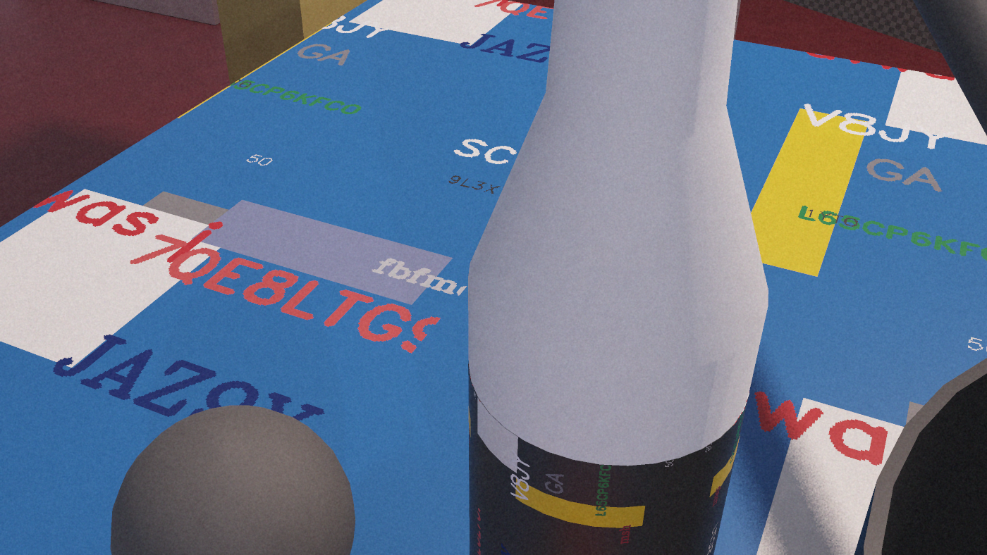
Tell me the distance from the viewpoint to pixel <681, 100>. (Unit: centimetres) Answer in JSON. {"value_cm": 15.8}
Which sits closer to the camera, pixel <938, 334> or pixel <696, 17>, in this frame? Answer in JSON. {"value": "pixel <696, 17>"}
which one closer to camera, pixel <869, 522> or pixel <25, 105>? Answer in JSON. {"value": "pixel <869, 522>"}
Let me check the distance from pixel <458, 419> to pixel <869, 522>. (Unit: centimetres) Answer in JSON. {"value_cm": 20.1}
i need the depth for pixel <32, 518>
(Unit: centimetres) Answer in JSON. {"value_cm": 32.0}
